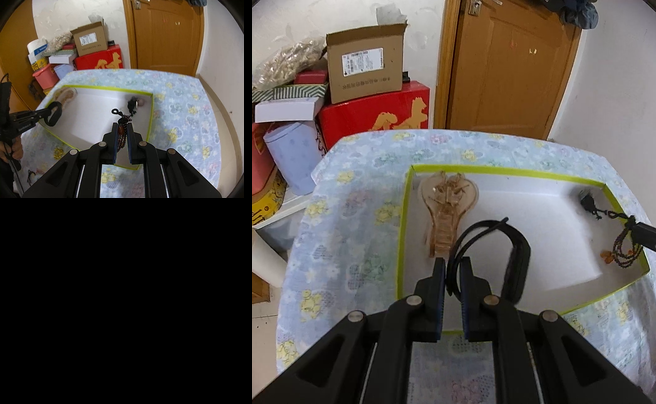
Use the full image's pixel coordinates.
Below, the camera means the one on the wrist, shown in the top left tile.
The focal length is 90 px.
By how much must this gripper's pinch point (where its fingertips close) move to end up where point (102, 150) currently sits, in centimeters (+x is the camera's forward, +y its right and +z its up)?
(-6.2, -1.6, -0.3)

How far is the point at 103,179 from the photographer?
11.6cm

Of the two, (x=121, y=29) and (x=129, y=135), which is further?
(x=121, y=29)

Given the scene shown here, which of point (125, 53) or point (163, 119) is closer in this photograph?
point (163, 119)

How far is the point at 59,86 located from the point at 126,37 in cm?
72.0

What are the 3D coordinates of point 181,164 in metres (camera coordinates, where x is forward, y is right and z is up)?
(0.046, 0.043, -0.045)

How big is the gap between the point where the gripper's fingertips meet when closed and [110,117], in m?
0.07

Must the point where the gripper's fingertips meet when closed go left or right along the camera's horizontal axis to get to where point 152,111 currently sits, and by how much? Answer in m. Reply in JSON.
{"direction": "right", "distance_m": 0.055}

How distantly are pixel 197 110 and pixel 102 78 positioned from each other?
30.9cm

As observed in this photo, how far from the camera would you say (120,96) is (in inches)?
8.81

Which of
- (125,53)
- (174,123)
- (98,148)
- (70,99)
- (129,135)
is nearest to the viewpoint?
(98,148)

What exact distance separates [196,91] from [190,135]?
152mm

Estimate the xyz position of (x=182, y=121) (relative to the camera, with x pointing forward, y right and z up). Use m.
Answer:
(0.168, 0.131, -0.042)

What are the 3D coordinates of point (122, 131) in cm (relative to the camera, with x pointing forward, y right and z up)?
(11.3, 0.1, -3.7)

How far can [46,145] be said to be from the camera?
0.16 meters

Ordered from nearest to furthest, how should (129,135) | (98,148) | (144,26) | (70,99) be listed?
(98,148) → (129,135) → (70,99) → (144,26)

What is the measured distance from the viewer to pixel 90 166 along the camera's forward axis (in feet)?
0.16

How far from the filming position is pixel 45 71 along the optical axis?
567mm

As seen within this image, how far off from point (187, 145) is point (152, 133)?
78mm

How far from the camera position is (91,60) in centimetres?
68.4

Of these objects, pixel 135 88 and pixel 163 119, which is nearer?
pixel 163 119

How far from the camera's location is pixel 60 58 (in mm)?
551

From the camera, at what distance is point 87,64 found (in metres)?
0.71

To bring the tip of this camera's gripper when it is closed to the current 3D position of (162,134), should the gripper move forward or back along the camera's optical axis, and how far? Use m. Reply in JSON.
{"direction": "forward", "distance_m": 0.030}

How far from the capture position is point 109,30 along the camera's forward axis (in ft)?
2.15

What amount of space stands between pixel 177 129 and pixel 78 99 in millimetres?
266

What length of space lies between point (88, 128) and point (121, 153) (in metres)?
0.09
